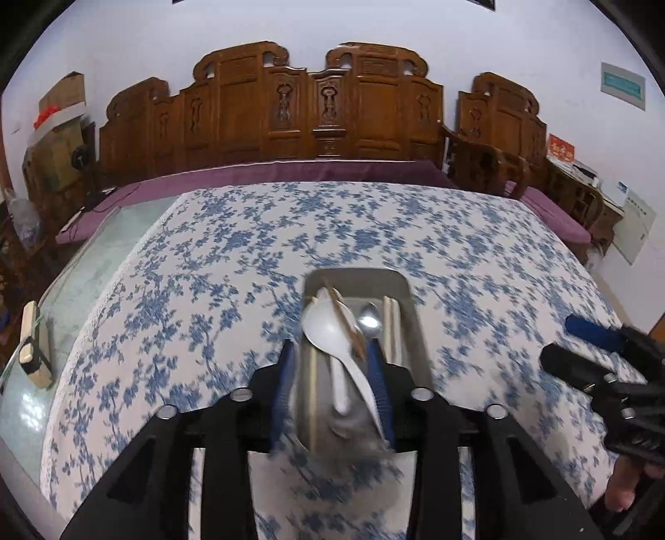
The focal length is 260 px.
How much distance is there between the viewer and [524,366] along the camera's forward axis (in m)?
0.255

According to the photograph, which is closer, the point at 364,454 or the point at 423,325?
the point at 364,454

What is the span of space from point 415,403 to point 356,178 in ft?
3.245

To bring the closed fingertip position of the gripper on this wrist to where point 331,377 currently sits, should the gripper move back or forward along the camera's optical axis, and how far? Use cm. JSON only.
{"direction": "forward", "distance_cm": 12.7}

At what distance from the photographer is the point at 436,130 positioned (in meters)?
1.078

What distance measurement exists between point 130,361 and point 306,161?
1.084 metres

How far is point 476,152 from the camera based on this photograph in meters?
0.790

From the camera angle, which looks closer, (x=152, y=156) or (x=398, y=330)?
(x=398, y=330)

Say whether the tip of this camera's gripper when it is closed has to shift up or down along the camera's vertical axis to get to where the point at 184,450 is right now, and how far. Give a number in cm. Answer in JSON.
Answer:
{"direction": "down", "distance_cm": 1.8}

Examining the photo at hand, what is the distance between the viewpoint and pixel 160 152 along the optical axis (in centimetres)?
106.8

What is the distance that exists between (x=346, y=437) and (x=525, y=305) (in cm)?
34.6

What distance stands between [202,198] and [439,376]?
2.114 ft

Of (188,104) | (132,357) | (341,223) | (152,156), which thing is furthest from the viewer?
(152,156)

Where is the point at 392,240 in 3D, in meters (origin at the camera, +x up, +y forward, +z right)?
(0.075, 0.443, 0.107)

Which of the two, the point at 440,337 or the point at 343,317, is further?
the point at 440,337

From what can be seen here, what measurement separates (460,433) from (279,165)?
3.905 ft

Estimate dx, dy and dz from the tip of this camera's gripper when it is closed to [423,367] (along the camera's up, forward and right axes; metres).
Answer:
(-0.049, 0.102, 0.091)

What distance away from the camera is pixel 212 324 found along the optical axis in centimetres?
30.3

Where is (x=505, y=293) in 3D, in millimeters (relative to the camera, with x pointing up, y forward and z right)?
(-18, 352, 285)

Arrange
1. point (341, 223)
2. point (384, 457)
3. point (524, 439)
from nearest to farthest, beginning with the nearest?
point (524, 439), point (384, 457), point (341, 223)

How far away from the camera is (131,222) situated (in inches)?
20.36

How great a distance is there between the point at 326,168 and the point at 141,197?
2.930 ft

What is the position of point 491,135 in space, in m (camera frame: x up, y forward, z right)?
(0.837, 1.063, 0.901)

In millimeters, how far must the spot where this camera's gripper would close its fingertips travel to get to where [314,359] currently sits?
152

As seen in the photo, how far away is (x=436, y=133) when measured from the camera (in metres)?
1.086

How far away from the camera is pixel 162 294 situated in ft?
1.109

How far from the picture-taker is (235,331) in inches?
11.73
